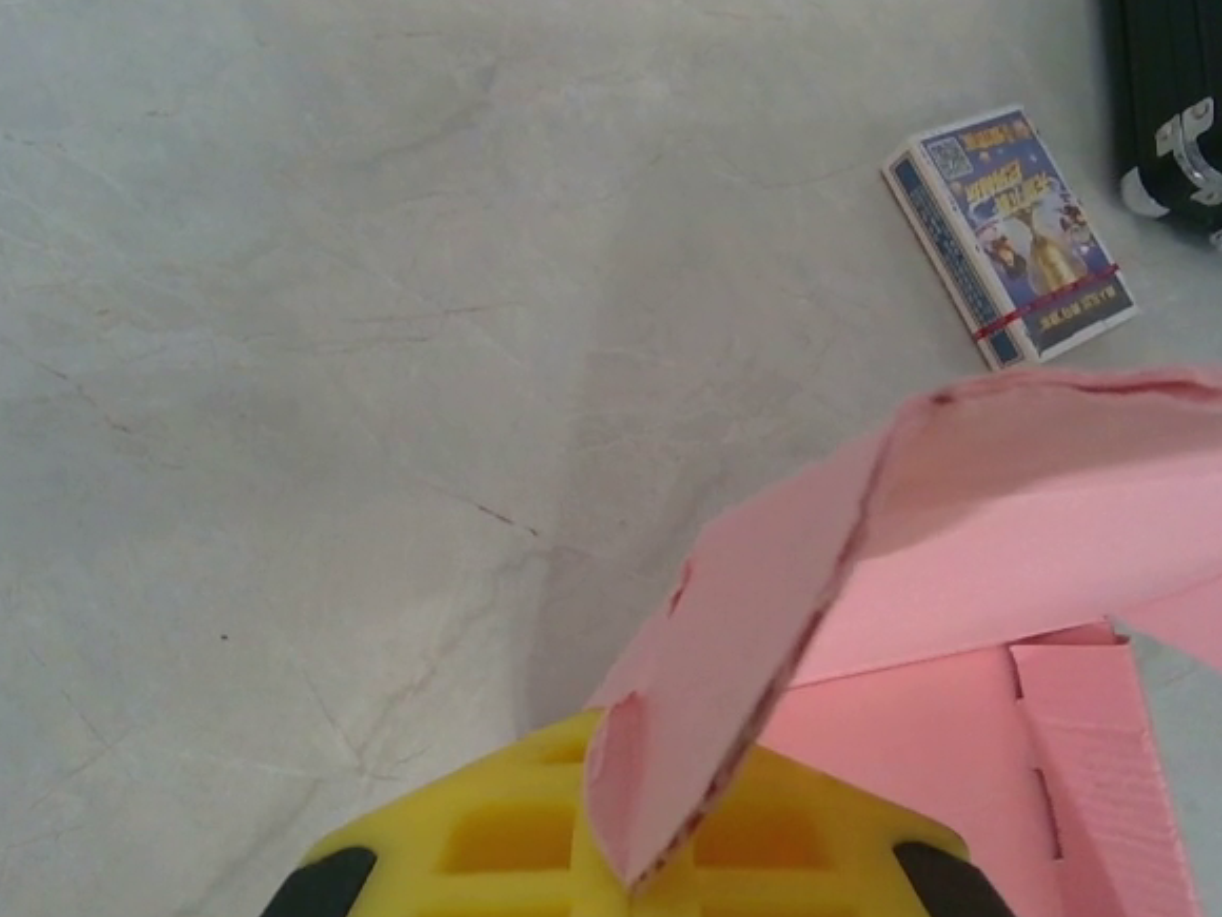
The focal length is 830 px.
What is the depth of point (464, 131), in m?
0.245
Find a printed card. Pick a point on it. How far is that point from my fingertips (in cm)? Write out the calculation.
Where the fingertips would meet: at (629, 758), depth ≈ 9.3 cm
Printed card: at (1008, 237), depth ≈ 27.9 cm
Forward = object depth - fingertip depth = 27.9 - 9.3 = 18.6 cm
Right of the fingertips ≈ 13.0 cm
Down from the fingertips ≈ -10.6 cm
Straight-line distance = sqrt(forward^2 + right^2 + down^2) = sqrt(18.6^2 + 13.0^2 + (-10.6)^2) = 25.0 cm
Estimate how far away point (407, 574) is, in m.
0.207
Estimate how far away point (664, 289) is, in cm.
25.3
